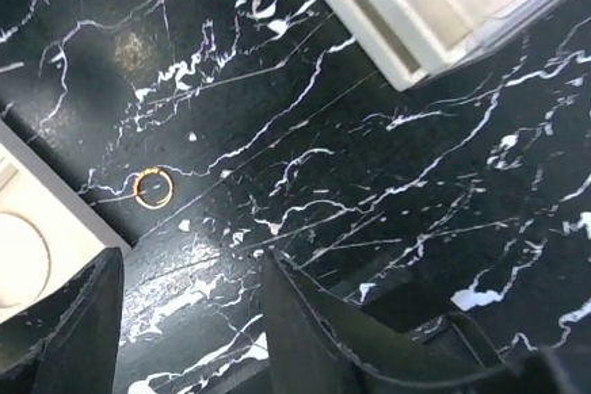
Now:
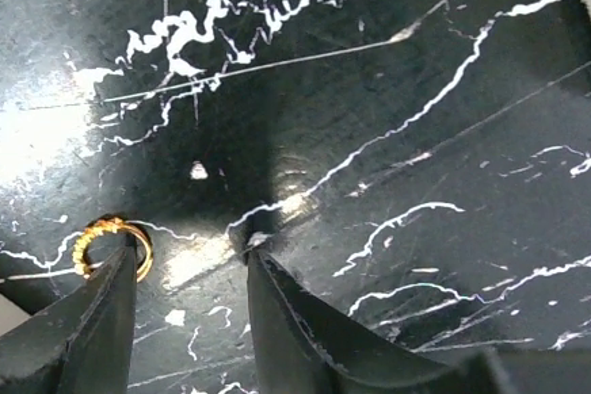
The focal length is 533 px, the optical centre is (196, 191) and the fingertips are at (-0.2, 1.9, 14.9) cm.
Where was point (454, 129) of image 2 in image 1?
[317, 107]
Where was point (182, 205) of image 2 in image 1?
[185, 155]
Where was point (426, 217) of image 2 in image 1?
[313, 157]
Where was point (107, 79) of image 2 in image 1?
[149, 93]
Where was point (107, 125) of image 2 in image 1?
[149, 115]
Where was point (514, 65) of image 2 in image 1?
[338, 74]
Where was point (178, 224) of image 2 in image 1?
[183, 166]
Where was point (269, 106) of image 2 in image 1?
[223, 102]
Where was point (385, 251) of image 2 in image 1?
[295, 179]
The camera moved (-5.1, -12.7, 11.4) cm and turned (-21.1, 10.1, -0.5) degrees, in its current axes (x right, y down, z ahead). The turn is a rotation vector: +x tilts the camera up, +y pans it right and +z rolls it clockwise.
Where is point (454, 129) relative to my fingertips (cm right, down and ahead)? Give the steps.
In image 1: (317, 107)
Lens distortion: small
Without the rotation = (317, 107) rotated by (21.1, -10.1, 0.5) degrees = (232, -112)
Parallax in y = -112 − 129 = -241 px
Pixels from centre = -112 − 191 = -303 px
Depth = (focal length × move down − pixels from centre × move ahead) / parallax = (533 × (-12.7) − (-303) × 11.4) / (-241) = (-6769.1 − (-3454.2)) / (-241) = -3314.9 / (-241) = 13.8 cm
Right of the camera = (x − centre x) × depth / focal length = (454 − 196) × 13.8 / 533 = 6.7 cm
Down from the camera = (y − centre y) × depth / focal length = (129 − 191) × 13.8 / 533 = -1.6 cm
Offset = (right, down, depth) − fingertips = (6.7, -1.6, 13.8) − (-0.2, 1.9, 14.9) = (6.9, -3.5, -1.1) cm
Between the fingers? no
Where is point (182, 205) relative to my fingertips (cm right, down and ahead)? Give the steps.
In image 1: (185, 155)
Lens distortion: small
Without the rotation = (185, 155) rotated by (21.1, -10.1, 0.5) degrees = (84, -61)
Parallax in y = -61 − 205 = -266 px
Pixels from centre = -61 − 191 = -252 px
Depth = (focal length × move down − pixels from centre × move ahead) / parallax = (533 × (-12.7) − (-252) × 11.4) / (-266) = (-6769.1 − (-2872.8)) / (-266) = -3896.3 / (-266) = 14.6 cm
Right of the camera = (x − centre x) × depth / focal length = (182 − 196) × 14.6 / 533 = -0.4 cm
Down from the camera = (y − centre y) × depth / focal length = (205 − 191) × 14.6 / 533 = 0.4 cm
Offset = (right, down, depth) − fingertips = (-0.4, 0.4, 14.6) − (-0.2, 1.9, 14.9) = (-0.2, -1.5, -0.3) cm
Between the fingers? maybe
